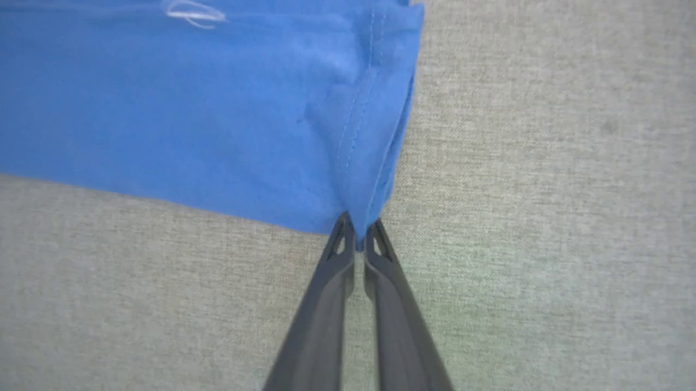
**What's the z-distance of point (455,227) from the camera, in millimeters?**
104mm

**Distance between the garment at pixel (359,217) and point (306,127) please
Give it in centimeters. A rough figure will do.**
4cm

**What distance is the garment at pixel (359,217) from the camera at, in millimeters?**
97mm

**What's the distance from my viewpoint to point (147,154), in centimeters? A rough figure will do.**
11cm

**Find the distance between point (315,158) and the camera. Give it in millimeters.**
106mm

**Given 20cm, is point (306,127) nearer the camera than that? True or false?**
true

